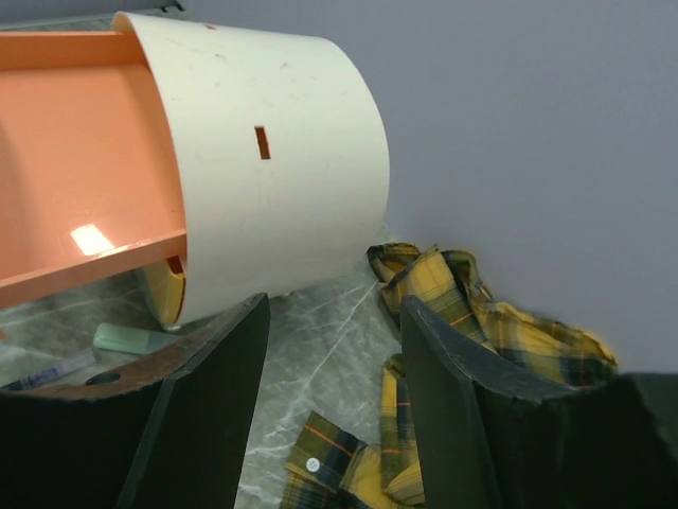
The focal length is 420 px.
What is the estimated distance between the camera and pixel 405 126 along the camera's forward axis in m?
0.53

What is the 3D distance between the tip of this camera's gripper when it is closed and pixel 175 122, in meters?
0.16

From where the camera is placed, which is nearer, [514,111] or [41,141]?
[41,141]

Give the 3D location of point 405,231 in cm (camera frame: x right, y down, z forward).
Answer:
(8.4, -3.0, 60.2)

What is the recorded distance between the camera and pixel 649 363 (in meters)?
0.46

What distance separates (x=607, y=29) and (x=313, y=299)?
0.40m

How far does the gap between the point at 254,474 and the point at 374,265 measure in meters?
0.29

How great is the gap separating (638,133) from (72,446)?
0.46 meters

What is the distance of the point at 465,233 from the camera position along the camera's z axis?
1.776 feet

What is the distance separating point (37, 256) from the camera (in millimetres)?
243

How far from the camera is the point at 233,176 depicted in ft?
0.85

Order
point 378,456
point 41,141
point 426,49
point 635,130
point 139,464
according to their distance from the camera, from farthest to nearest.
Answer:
point 426,49, point 378,456, point 635,130, point 41,141, point 139,464

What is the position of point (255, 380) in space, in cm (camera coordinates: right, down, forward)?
(-2.9, 4.0, 13.1)

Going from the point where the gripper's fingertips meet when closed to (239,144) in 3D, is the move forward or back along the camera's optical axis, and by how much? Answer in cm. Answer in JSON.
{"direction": "forward", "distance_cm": 11.2}

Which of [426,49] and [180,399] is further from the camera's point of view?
[426,49]

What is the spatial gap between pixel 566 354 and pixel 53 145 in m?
0.56

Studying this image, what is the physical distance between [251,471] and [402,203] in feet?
1.24

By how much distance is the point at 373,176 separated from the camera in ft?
1.07

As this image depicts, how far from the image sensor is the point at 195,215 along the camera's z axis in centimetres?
24.8

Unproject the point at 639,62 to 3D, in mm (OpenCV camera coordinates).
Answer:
(251, -163, 353)

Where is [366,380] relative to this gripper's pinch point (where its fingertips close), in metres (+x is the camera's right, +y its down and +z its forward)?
(0.027, 0.129, 0.331)

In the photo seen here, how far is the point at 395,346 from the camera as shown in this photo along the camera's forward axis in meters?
0.52

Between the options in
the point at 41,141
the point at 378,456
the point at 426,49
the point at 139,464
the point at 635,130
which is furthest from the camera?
the point at 426,49

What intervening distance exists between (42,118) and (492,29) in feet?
1.32

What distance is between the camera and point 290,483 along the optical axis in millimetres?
393

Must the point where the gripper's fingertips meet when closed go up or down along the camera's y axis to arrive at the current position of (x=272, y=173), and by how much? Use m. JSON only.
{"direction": "up", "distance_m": 0.070}

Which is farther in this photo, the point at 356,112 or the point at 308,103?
the point at 356,112
